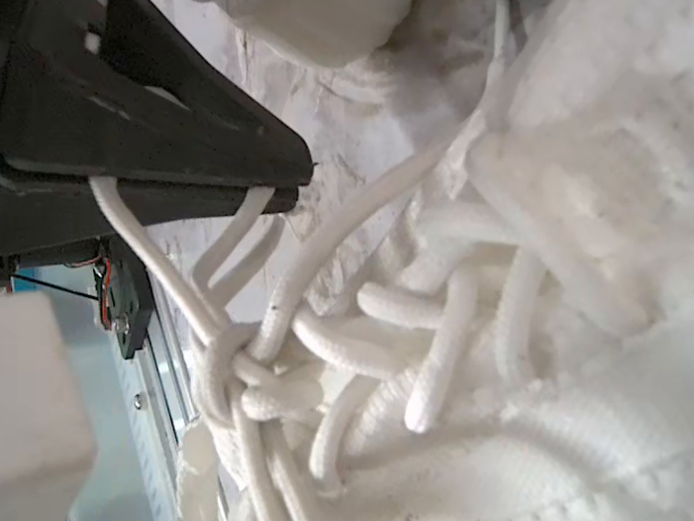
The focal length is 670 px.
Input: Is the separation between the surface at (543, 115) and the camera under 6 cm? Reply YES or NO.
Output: NO.
